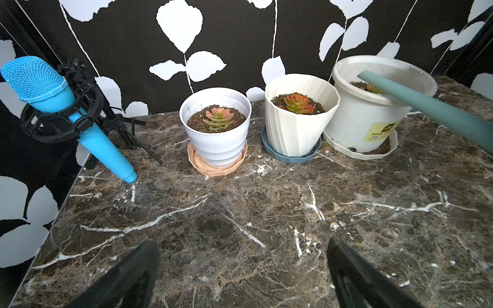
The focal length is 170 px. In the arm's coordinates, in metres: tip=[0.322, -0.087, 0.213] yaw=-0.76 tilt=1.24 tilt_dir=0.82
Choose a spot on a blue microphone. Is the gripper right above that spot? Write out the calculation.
Blue microphone: at (41, 88)
Where the gripper would land: (247, 296)
Error right in the image ~ -0.235 m
Error up in the image ~ 0.160 m
Image right, in the arm's axes = (cos(yaw), sin(yaw)) = (cos(-0.76), sin(-0.76)) = (0.725, -0.689)
Image up, in the arm's axes = (-sin(yaw), cos(yaw)) = (0.689, 0.725)
Move = error right * image right + error up * image up = -0.235 * (0.725, -0.689) + 0.160 * (0.689, 0.725) = (-0.060, 0.278) m
Goal = tip + move = (0.322, -0.087) + (-0.060, 0.278) = (0.262, 0.191) m
Length of the move = sqrt((-0.060)**2 + 0.278**2) = 0.284 m
Lined up (within 0.02 m)? 0.284 >= 0.02, so no
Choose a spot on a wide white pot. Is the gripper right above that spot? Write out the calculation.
Wide white pot: at (219, 146)
Where the gripper would land: (247, 296)
Error right in the image ~ -0.042 m
Error up in the image ~ 0.181 m
Image right, in the arm's axes = (cos(yaw), sin(yaw)) = (cos(-0.76), sin(-0.76)) = (0.725, -0.689)
Image up, in the arm's axes = (-sin(yaw), cos(yaw)) = (0.689, 0.725)
Move = error right * image right + error up * image up = -0.042 * (0.725, -0.689) + 0.181 * (0.689, 0.725) = (0.094, 0.160) m
Goal = tip + move = (0.322, -0.087) + (0.094, 0.160) = (0.416, 0.073) m
Length of the move = sqrt(0.094**2 + 0.160**2) = 0.186 m
Lined up (within 0.02 m)? 0.186 >= 0.02, so no
